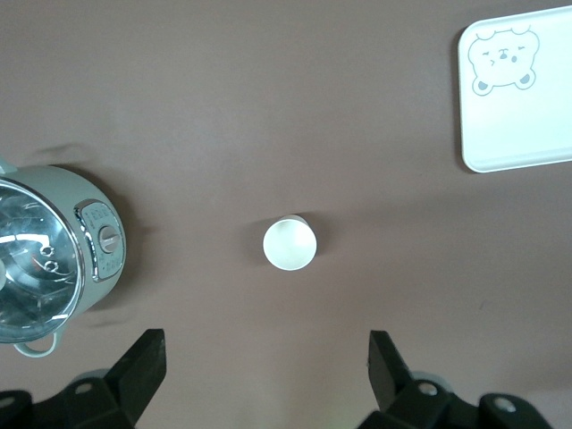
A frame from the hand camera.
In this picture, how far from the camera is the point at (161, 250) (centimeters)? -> 59.8 centimeters
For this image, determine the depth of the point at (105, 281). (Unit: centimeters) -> 52.3 centimeters
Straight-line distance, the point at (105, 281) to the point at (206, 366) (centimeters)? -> 24.9 centimeters
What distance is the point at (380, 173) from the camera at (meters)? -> 0.558 meters
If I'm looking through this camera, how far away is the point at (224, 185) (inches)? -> 22.5 inches
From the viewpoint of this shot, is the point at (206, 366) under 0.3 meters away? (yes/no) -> no
